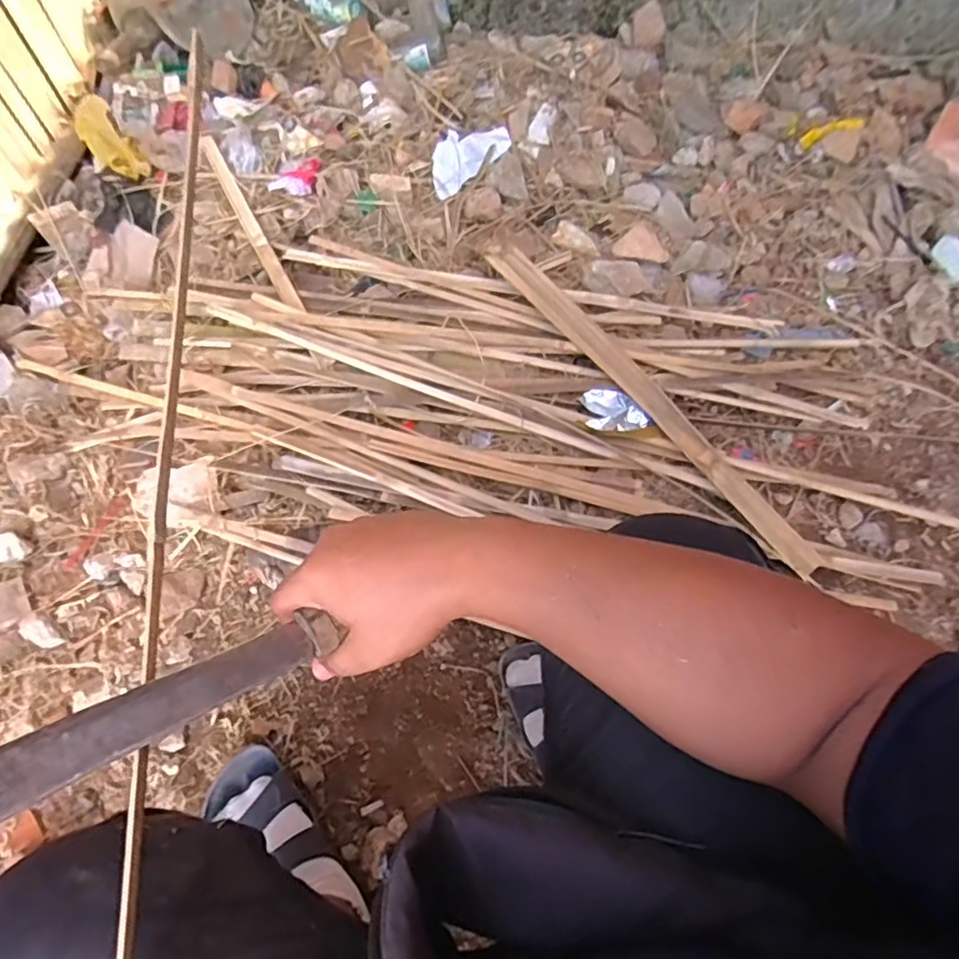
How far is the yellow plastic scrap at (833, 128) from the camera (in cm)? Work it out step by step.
Opposite edges: (798, 144), (863, 118)
Physical span: about 13.8 cm
Span in the image = sqrt((863 - 798)^2 + (144 - 118)^2) = 70 px
Focal length: about 610 px
Depth = focal length * physical span / span in the image = 610 * 13.8 / 70 = 120.3 cm
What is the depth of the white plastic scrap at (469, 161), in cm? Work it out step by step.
Opposite edges: (434, 188), (506, 128)
Physical span: about 16.9 cm
Span in the image = sqrt((506 - 434)^2 + (188 - 128)^2) = 94 px
Depth = focal length * physical span / span in the image = 610 * 16.9 / 94 = 109.7 cm
